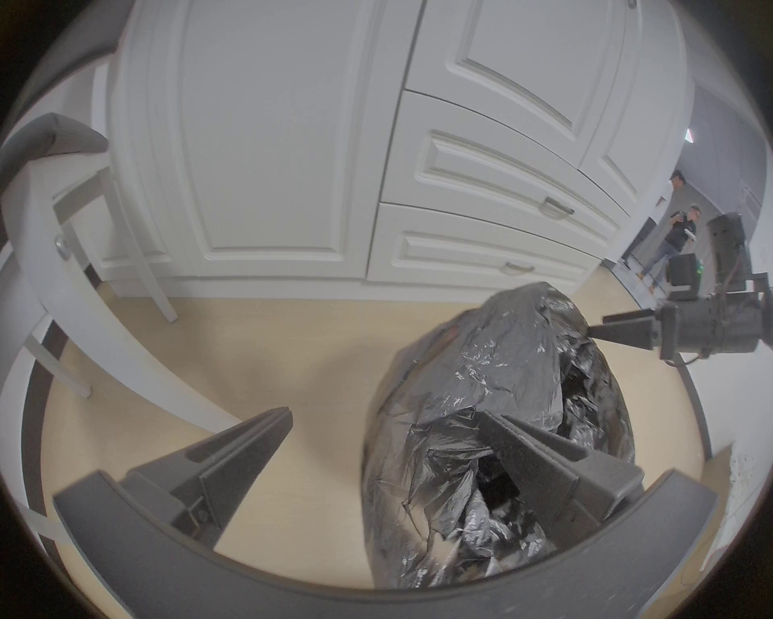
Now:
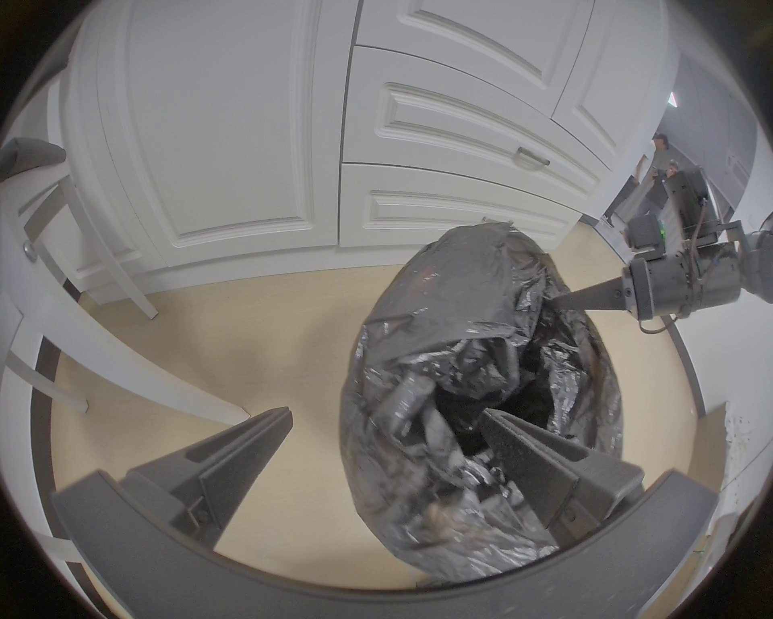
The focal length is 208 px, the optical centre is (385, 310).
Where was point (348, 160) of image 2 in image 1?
[385, 200]
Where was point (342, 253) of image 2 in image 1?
[368, 286]
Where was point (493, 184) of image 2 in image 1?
[519, 232]
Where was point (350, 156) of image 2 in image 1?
[389, 197]
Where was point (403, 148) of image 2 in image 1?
[438, 193]
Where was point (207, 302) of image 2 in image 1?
[230, 315]
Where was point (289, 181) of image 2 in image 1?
[327, 213]
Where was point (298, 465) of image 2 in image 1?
[301, 491]
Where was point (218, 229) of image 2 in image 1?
[252, 248]
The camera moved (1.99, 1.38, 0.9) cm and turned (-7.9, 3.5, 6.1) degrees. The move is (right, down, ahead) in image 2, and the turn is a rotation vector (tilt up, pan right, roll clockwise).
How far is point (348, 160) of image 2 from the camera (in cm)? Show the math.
Same point in image 1: (385, 200)
Lens distortion: too large to triangulate
Estimated depth ≈ 29.4 cm
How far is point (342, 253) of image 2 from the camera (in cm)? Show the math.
Same point in image 1: (368, 286)
Lens distortion: small
With the camera's turn undone = (368, 286) rotated by (7.9, -3.5, -6.1) degrees = (350, 259)
Disparity in x = 350 - 342 = 8 px, too small to triangulate
Estimated depth ≈ 47.1 cm
